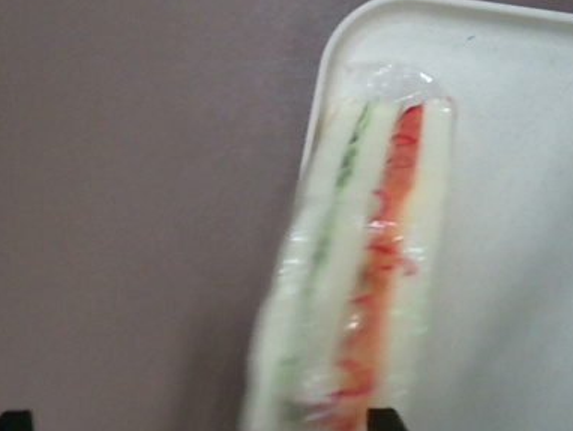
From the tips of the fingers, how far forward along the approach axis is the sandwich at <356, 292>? About 6.8 centimeters along the axis.
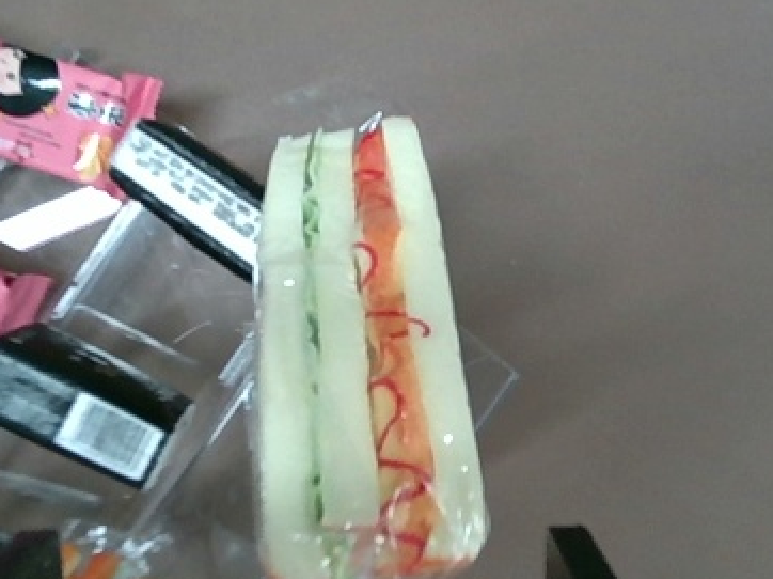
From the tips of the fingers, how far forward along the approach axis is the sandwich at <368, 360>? About 5.6 centimeters along the axis.
